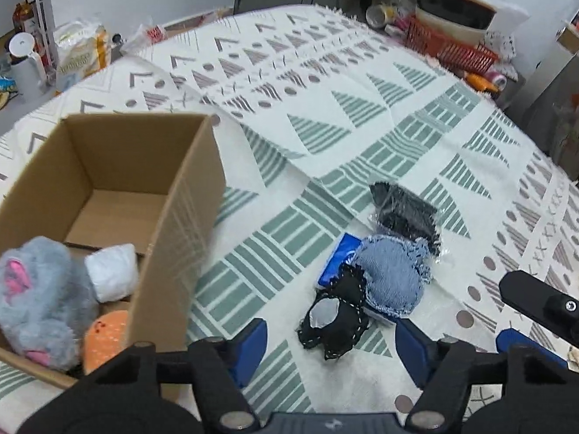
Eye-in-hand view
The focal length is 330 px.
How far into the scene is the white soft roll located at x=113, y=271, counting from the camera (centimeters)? Around 19.8 cm.
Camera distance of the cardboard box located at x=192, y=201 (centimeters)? Around 19.4 cm.
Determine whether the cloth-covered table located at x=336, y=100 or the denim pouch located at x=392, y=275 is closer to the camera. The denim pouch.
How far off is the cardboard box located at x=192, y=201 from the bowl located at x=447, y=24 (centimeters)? Around 54.6 cm.
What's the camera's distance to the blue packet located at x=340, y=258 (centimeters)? Around 25.1 cm.
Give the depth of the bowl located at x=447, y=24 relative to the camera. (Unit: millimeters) Around 461 mm.
